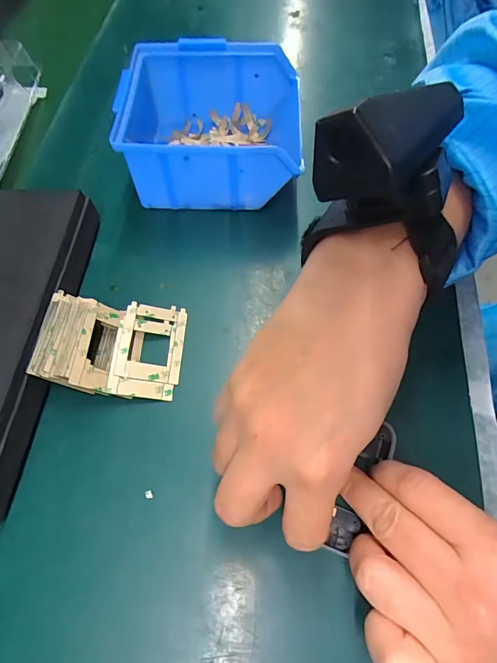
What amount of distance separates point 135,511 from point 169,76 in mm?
325

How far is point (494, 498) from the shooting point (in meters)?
0.230

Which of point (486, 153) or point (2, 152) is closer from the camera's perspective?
point (486, 153)

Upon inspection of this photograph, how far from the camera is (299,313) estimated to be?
180 millimetres

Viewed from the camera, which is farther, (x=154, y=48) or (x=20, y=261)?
(x=154, y=48)

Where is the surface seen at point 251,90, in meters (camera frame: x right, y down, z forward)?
(0.002, -0.201, 0.343)

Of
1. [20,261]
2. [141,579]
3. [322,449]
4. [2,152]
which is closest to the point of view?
[322,449]

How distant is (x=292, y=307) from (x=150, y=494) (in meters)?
0.135

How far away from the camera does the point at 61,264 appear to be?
0.269m

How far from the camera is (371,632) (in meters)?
0.171

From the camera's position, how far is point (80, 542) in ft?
0.723

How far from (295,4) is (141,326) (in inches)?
17.51

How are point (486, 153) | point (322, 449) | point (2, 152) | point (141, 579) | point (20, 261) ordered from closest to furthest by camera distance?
point (322, 449), point (486, 153), point (141, 579), point (20, 261), point (2, 152)

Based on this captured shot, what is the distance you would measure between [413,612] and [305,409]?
0.297ft

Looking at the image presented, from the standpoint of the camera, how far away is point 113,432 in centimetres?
24.2

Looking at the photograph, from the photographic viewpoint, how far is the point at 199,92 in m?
0.346

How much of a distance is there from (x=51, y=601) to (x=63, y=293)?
17.0 cm

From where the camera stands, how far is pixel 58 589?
8.28 inches

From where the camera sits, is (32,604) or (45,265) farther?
(45,265)

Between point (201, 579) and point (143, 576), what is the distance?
0.030m

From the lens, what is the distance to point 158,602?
0.687 ft

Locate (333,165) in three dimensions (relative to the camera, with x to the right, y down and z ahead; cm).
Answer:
(3.0, -5.8, 14.4)

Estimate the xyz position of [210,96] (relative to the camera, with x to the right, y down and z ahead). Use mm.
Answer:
(-32, -199, 347)
